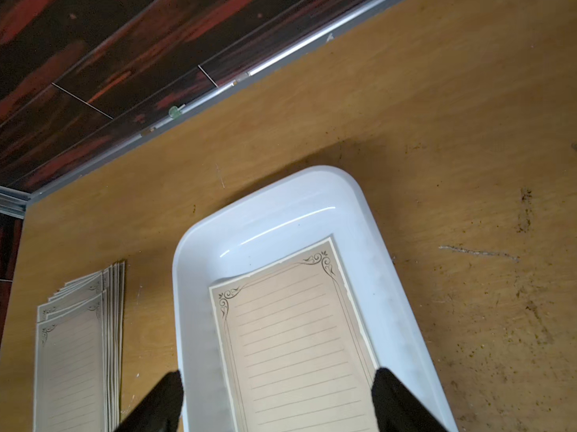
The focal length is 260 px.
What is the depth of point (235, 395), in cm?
33.4
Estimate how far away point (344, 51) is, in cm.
39.0
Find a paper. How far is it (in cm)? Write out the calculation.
Position in the image: (295, 348)
Opposite edges: (226, 378), (372, 351)
Apparent size = √((372 - 226)² + (378 - 351)²) = 148 px
Actual size ≈ 18.4 cm
Distance from the camera = focal length · actual size / apparent size = 260 · 18.4 / 148 = 32.3 cm
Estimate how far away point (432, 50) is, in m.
0.33
